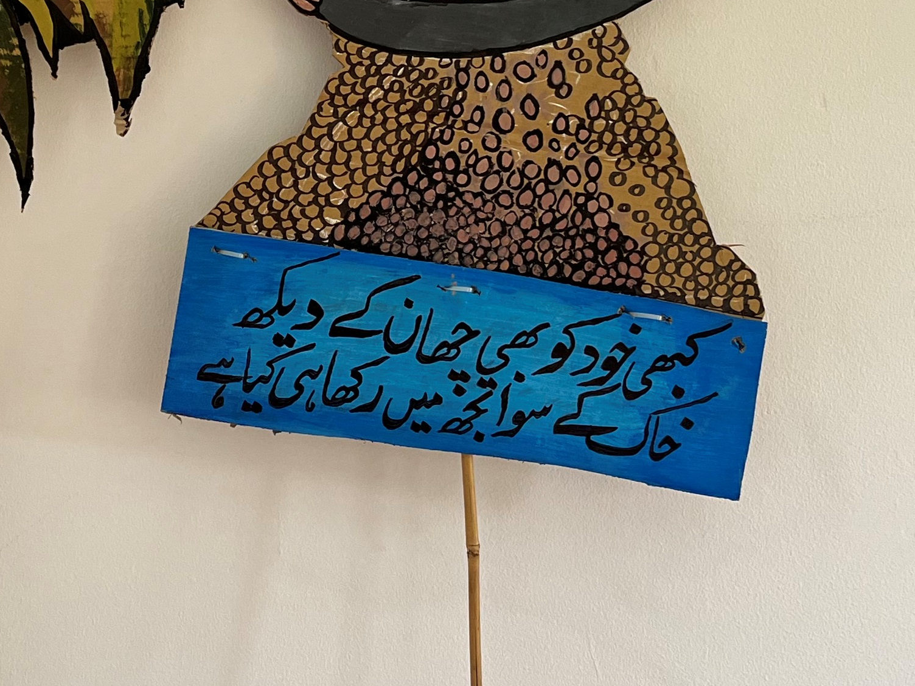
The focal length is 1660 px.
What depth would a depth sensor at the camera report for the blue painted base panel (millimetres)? 882
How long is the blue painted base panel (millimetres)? 307
